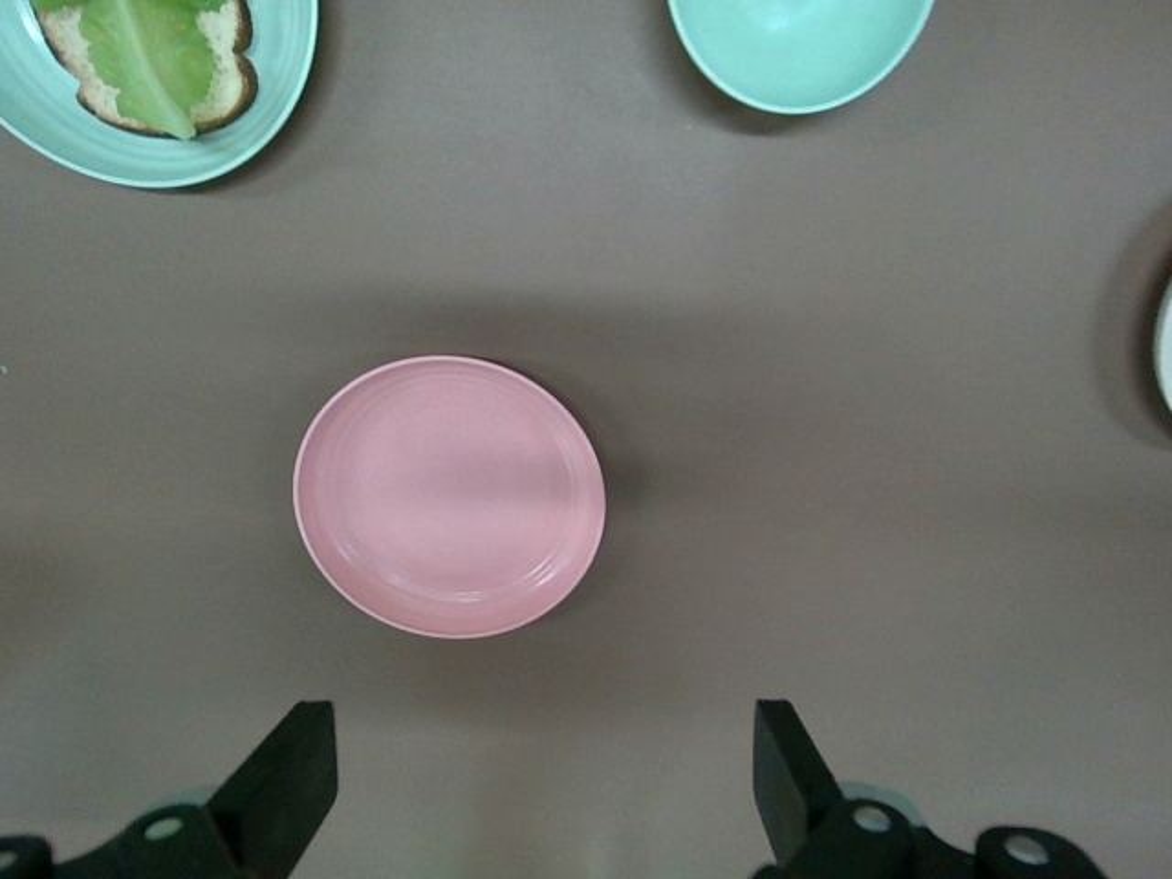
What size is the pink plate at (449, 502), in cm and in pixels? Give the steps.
Actual size ≈ 19.7 cm
Edge pixels: (295, 498), (603, 498)
Apparent size = 603 - 295 = 308 px
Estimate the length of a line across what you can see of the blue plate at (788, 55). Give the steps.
Actual size ≈ 10.5 cm
Edge pixels: (691, 56), (903, 56)
Apparent size = 903 - 691 = 212 px
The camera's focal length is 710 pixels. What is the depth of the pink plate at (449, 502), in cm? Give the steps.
Depth = focal length · actual size / apparent size = 710 · 19.7 / 308 = 45.4 cm
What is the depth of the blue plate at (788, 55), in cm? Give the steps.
Depth = focal length · actual size / apparent size = 710 · 10.5 / 212 = 35.2 cm
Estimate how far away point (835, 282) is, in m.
0.44
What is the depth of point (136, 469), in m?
0.47
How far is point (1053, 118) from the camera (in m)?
0.41
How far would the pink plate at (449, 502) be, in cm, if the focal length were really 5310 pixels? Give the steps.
Depth = focal length · actual size / apparent size = 5310 · 19.7 / 308 = 339.6 cm
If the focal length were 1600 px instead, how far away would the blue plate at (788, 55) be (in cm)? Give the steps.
Depth = focal length · actual size / apparent size = 1600 · 10.5 / 212 = 79.2 cm
